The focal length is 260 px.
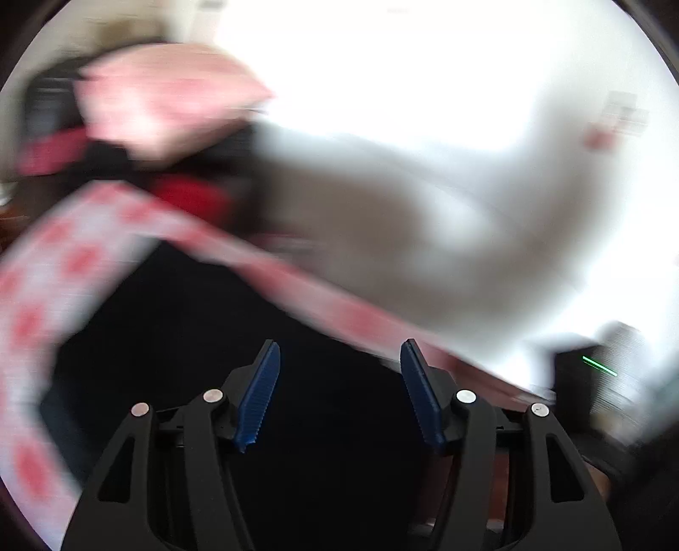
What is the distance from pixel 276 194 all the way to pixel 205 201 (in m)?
0.45

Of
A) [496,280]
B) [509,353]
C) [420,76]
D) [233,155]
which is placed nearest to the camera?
[420,76]

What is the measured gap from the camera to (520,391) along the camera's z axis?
1135mm

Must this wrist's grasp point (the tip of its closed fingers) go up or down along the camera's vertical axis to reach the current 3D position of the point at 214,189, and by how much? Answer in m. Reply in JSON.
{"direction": "up", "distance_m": 0.278}

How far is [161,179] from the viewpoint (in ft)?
1.72

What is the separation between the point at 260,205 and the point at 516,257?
0.95 meters

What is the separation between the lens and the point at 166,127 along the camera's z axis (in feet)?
1.49

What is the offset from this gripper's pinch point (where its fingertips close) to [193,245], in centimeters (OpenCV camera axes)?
(-16.9, -7.6, 13.4)

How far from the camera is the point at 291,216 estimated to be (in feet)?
3.43

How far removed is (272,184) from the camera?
93.5 cm

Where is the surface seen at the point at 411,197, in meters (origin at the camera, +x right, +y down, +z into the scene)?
(0.231, -0.277, 0.813)

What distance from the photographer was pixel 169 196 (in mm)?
495

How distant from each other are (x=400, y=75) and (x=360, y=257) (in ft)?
2.27

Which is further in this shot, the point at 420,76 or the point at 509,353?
the point at 509,353

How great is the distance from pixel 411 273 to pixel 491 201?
413mm

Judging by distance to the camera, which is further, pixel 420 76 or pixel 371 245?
pixel 371 245

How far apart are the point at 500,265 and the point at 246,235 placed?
0.93 meters

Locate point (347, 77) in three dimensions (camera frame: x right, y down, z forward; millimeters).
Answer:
(19, -635, 632)

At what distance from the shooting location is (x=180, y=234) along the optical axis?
0.27 m

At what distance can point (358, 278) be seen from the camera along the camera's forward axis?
1.11 metres

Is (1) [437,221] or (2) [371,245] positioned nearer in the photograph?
(1) [437,221]

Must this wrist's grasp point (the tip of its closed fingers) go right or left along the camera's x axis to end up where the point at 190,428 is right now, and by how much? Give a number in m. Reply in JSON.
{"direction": "left", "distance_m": 0.041}

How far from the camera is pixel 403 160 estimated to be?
745 millimetres

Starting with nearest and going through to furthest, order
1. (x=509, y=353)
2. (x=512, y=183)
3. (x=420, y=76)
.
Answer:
(x=420, y=76), (x=512, y=183), (x=509, y=353)

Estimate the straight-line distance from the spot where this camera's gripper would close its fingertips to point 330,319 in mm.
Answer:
130

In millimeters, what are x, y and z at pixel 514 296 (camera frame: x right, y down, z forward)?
(673, 59, 855)

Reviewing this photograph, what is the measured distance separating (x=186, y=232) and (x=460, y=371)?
1.26m
